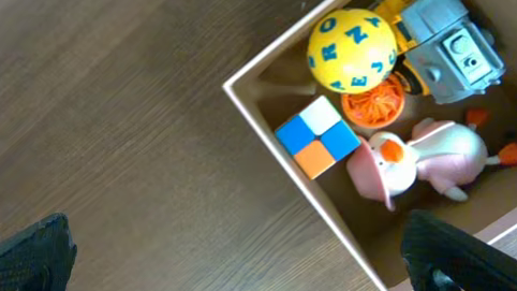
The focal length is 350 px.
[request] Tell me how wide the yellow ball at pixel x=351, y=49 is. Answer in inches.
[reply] Around 2.5 inches
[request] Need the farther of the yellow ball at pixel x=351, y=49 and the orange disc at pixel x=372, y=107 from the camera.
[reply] The orange disc
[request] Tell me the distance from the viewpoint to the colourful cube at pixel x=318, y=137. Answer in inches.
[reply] Around 11.1 inches
